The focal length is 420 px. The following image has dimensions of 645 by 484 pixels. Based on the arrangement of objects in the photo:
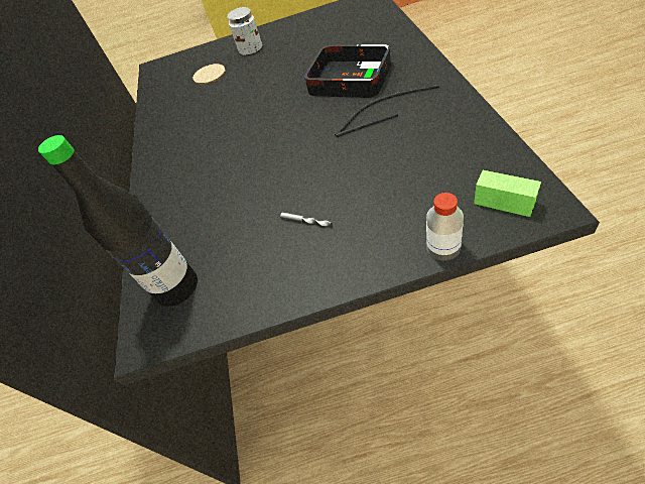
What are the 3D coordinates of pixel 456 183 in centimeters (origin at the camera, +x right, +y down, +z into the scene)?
(22.8, -10.1, 72.2)

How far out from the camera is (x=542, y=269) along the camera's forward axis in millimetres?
1410

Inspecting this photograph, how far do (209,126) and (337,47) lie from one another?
0.356 m

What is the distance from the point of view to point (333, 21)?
3.850ft

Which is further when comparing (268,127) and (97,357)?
(268,127)

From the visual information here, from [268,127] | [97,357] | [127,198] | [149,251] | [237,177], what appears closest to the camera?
[127,198]

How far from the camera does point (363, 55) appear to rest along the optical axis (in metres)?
0.999

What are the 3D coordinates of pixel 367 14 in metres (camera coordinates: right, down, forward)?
(0.123, -0.623, 1.159)

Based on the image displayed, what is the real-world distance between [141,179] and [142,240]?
1.254ft

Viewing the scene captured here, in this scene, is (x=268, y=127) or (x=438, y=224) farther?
(x=268, y=127)

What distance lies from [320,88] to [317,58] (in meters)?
0.099

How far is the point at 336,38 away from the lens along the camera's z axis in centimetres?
111.1

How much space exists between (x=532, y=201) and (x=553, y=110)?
60.00 inches

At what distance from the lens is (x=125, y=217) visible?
54.0cm

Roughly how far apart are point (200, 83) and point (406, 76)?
53.3cm

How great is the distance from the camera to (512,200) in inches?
25.25

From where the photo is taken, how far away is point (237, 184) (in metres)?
0.832

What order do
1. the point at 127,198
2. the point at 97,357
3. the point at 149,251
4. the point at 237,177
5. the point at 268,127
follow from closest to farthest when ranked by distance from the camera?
the point at 127,198 → the point at 149,251 → the point at 97,357 → the point at 237,177 → the point at 268,127

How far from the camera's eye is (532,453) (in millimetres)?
1098

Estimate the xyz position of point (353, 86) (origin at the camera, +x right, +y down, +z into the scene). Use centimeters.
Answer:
(6.6, -33.6, 91.1)

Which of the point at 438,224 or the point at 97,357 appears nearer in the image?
the point at 438,224

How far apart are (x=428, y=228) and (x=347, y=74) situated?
551 mm

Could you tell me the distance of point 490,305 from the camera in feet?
4.494
